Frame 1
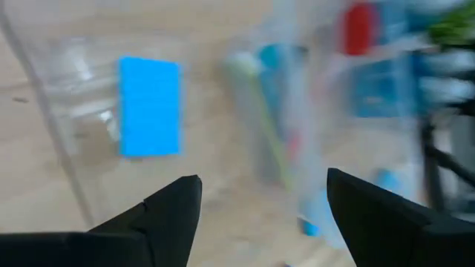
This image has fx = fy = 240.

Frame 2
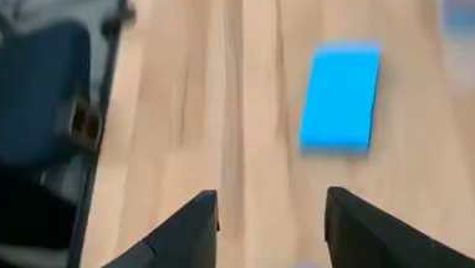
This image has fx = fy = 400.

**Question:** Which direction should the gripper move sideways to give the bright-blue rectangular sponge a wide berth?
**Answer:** left

